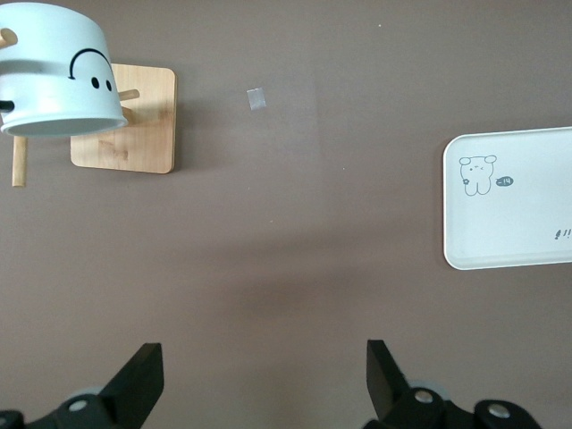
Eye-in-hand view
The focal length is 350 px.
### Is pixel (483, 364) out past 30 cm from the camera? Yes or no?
Yes.

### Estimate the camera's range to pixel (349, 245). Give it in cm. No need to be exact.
Roughly 57 cm.

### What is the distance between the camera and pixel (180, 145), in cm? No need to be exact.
Roughly 55 cm.

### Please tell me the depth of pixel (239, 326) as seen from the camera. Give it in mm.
Roughly 592 mm.

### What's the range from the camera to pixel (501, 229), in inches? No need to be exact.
Roughly 22 in.

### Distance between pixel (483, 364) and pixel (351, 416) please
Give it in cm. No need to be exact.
Roughly 25 cm.

